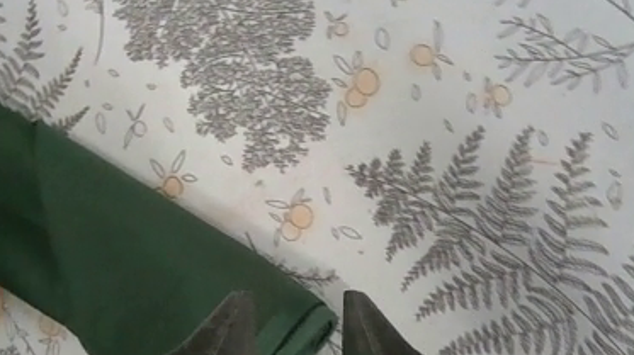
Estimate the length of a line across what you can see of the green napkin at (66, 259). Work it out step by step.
Physical span ≈ 7.2 cm
Endpoints: (37, 308), (121, 172)
Span in the image = sqrt((121 - 37)^2 + (308 - 172)^2) = 160 px
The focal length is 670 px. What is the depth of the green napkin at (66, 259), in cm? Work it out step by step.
Distance from the camera = focal length * physical span / span in the image = 670 * 7.2 / 160 = 30.1 cm
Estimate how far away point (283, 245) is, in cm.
27.7
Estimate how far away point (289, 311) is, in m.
0.250
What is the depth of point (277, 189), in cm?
27.7
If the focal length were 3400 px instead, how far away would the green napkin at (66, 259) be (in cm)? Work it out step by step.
Distance from the camera = focal length * physical span / span in the image = 3400 * 7.2 / 160 = 153.0 cm
